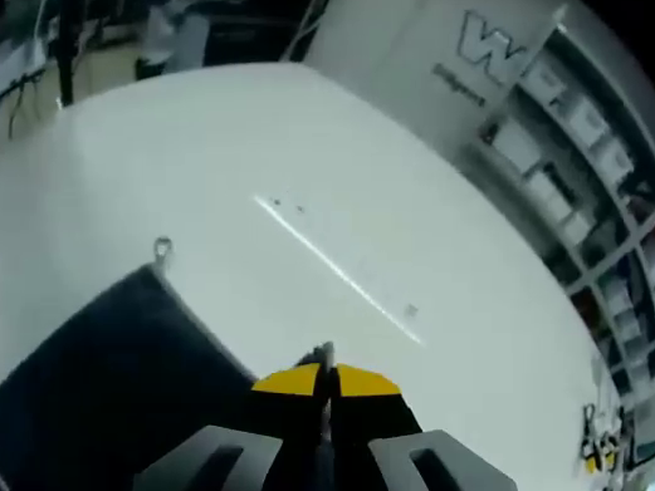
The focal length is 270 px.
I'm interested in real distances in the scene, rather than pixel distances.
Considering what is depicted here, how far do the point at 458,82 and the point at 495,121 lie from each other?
0.52 m

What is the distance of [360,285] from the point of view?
12.80 inches

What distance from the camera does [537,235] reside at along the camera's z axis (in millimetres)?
1963

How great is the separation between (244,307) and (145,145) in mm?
293

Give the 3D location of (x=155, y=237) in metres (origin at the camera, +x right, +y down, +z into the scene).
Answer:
(-0.187, -0.008, 0.247)

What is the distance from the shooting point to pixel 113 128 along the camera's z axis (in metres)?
0.30

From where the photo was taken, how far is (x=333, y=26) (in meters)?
1.83

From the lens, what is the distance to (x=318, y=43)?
78.49 inches

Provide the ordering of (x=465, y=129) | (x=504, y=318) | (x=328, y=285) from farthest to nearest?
(x=465, y=129)
(x=504, y=318)
(x=328, y=285)

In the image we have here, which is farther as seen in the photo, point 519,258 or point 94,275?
point 519,258

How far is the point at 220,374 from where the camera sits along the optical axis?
7.68 inches

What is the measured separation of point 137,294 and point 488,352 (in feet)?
1.57

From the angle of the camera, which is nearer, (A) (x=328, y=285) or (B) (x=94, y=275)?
(B) (x=94, y=275)

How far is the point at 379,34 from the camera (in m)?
1.76

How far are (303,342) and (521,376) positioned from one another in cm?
41.8

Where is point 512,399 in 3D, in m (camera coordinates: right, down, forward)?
(0.313, 0.259, 0.310)

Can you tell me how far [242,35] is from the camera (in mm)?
1544
